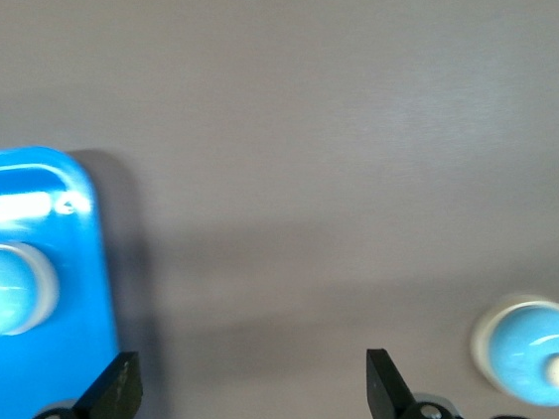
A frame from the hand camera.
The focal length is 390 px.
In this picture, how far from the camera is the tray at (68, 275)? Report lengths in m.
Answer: 0.270
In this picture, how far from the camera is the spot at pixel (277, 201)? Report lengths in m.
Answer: 0.257
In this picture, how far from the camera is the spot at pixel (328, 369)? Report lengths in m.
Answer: 0.261
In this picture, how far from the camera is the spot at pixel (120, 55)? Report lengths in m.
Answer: 0.260
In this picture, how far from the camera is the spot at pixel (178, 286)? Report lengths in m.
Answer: 0.266
